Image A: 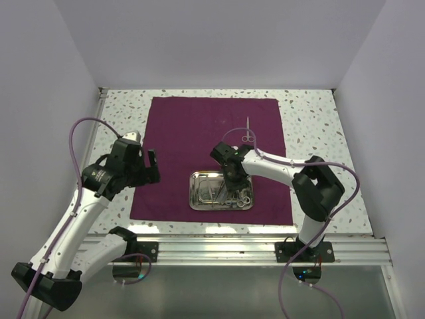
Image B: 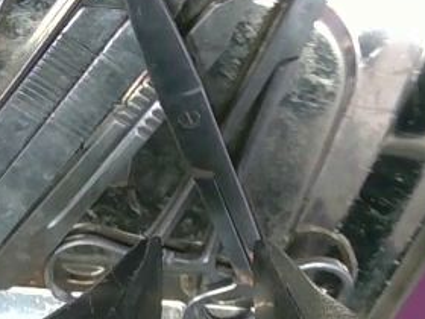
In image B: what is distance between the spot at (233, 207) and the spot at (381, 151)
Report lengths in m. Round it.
It's about 0.04 meters.
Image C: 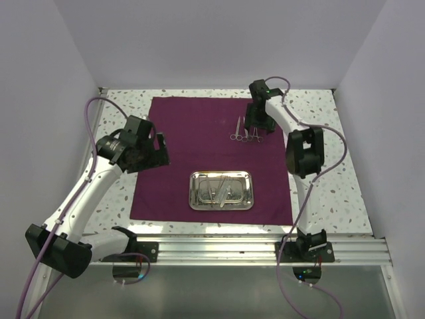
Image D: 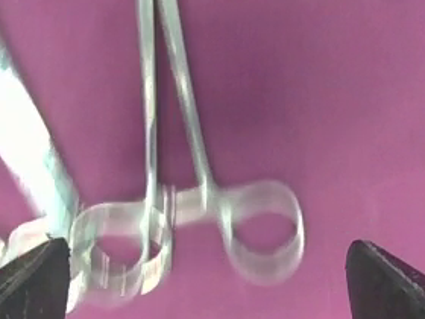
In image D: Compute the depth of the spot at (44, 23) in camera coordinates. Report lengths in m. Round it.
Somewhere near 0.16 meters.
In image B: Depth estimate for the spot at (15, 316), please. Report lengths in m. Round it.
The spot at (15, 316) sits about 0.18 meters away.
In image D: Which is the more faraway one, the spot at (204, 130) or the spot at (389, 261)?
The spot at (204, 130) lies farther out.
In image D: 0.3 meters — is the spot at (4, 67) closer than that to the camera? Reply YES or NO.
YES
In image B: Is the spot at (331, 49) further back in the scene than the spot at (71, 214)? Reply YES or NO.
NO
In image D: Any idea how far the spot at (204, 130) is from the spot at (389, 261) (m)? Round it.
Somewhere around 0.07 meters.
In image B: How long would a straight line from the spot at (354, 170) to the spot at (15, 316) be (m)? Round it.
Best guess: 0.11 meters.
